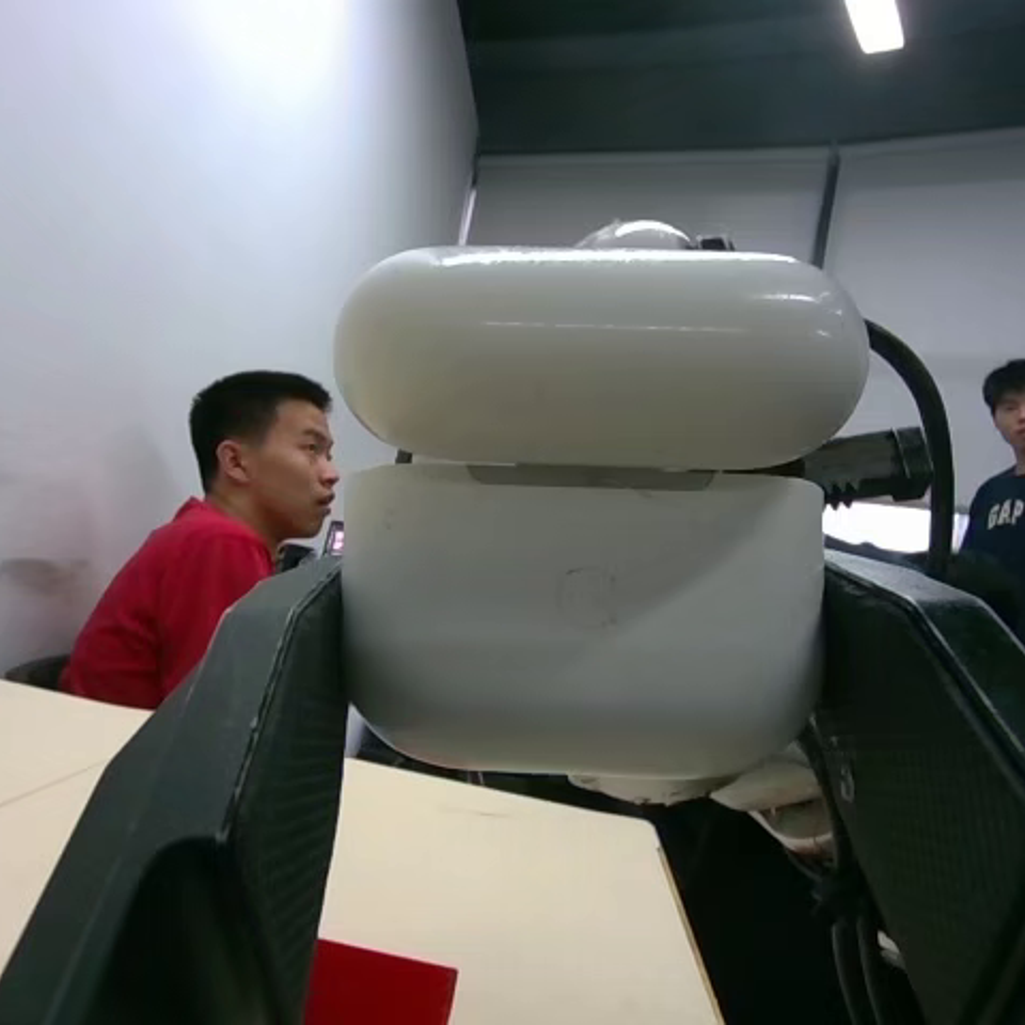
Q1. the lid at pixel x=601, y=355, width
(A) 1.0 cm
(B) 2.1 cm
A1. (B) 2.1 cm

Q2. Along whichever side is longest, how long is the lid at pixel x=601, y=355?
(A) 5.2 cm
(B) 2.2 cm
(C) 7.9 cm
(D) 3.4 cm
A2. (A) 5.2 cm

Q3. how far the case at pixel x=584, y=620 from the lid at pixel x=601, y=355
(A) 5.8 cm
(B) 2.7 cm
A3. (B) 2.7 cm

